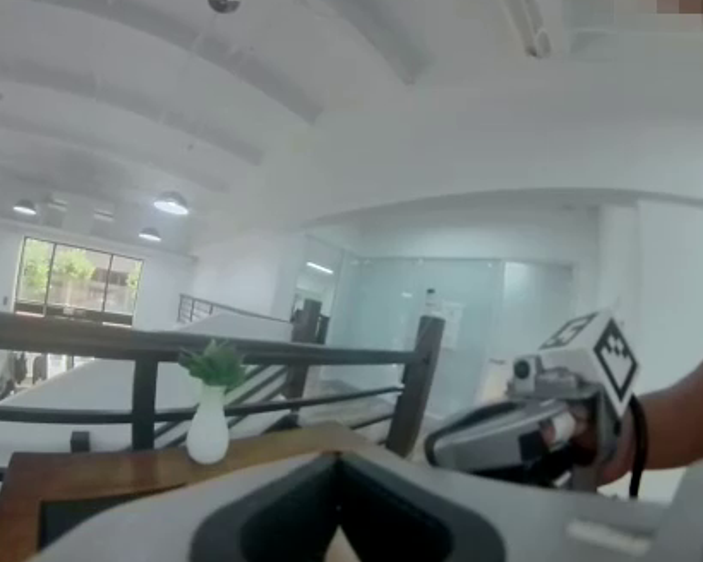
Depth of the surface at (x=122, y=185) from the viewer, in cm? The depth is 445.3 centimeters.
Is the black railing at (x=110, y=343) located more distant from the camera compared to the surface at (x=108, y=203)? No.
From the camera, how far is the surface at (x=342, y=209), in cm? Somewhere near 259.4 centimeters.
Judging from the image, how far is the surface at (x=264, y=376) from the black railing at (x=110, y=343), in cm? Around 222.8 centimeters.
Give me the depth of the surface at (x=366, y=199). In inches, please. Estimated at 94.3 inches.
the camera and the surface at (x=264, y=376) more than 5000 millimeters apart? No.
